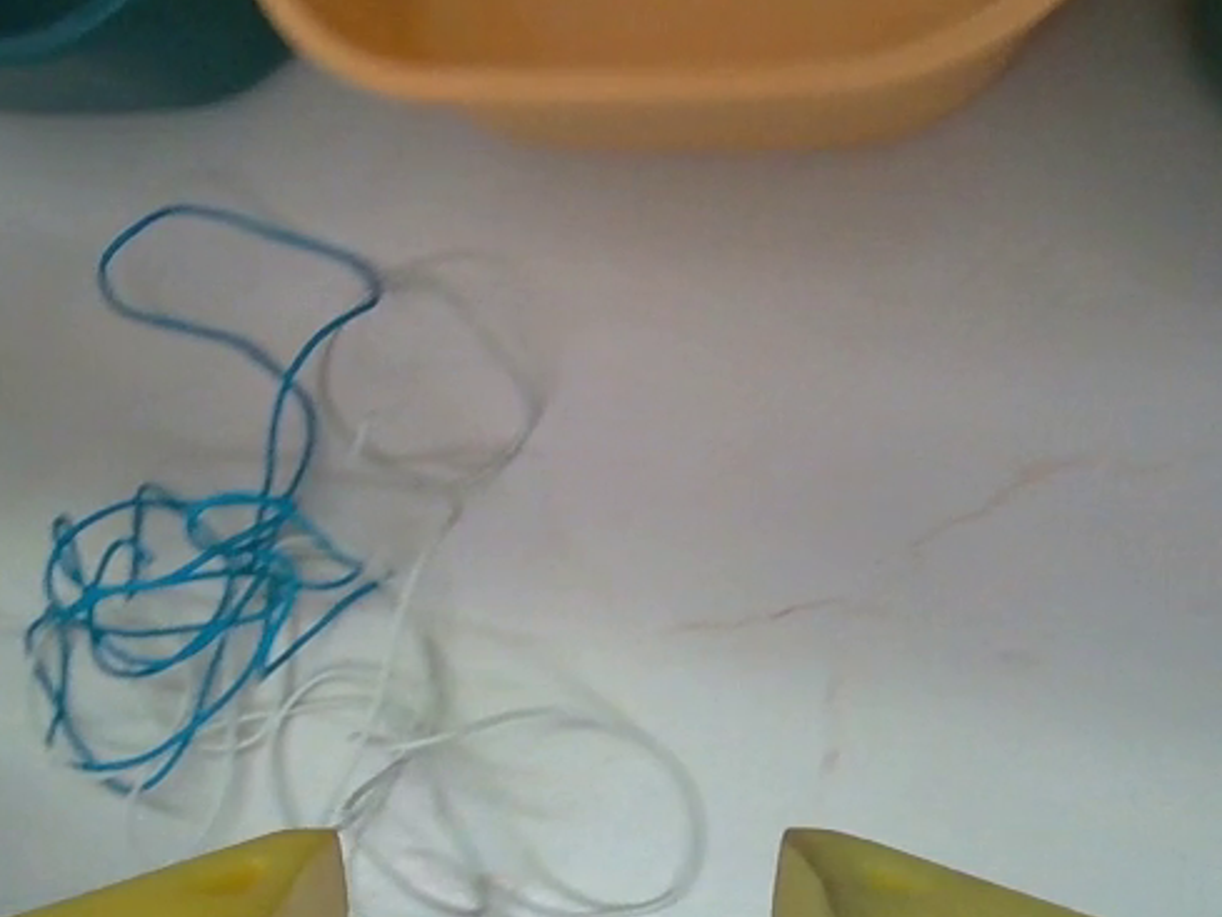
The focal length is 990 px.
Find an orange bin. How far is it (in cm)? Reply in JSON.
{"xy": [678, 6], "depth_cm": 22.1}
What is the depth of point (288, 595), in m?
0.263
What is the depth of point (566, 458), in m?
0.237
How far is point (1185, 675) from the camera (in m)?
0.198
